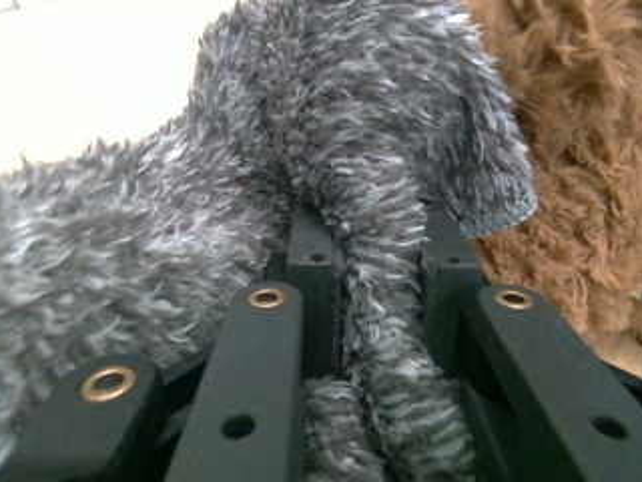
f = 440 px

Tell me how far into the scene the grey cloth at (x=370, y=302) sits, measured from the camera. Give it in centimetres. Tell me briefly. 8.6 centimeters or so.
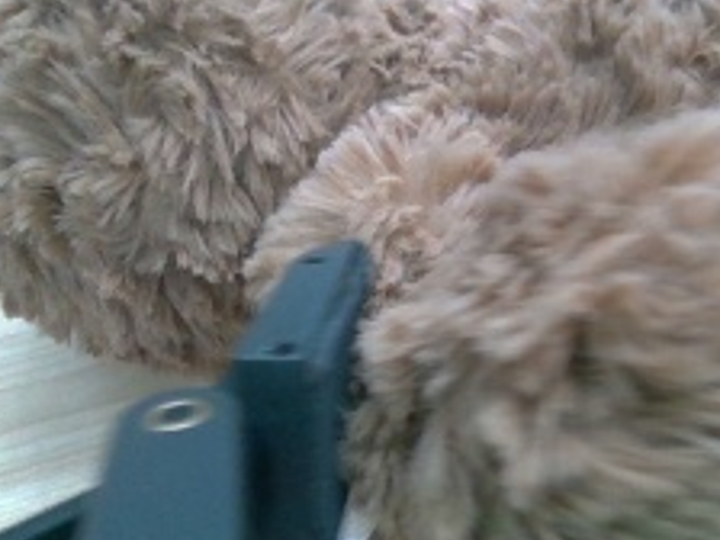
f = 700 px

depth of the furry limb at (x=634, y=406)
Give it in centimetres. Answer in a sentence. It's 6.9 centimeters away.
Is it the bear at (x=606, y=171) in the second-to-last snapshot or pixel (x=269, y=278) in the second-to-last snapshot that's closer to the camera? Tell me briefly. pixel (x=269, y=278) in the second-to-last snapshot
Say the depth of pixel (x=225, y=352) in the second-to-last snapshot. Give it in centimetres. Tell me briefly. 6.5 centimeters or so.
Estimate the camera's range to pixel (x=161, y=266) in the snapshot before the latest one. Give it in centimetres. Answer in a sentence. It's 8.7 centimeters away.
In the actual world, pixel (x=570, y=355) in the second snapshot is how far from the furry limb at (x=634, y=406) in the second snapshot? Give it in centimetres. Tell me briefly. Approximately 0.9 centimeters.
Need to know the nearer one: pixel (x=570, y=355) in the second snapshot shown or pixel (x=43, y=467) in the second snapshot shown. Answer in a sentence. It's pixel (x=570, y=355) in the second snapshot shown.
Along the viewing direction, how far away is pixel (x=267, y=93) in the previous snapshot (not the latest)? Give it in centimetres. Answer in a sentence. That's 9.9 centimeters.
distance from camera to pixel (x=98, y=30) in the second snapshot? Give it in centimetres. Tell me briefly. Close to 12.6 centimeters.
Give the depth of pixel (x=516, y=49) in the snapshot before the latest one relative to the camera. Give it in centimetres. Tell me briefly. Approximately 11.9 centimeters.
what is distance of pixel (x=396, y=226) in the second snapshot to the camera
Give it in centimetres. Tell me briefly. 10.1 centimeters or so.
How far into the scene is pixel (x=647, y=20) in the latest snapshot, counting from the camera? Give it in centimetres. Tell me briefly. About 10.7 centimeters from the camera.
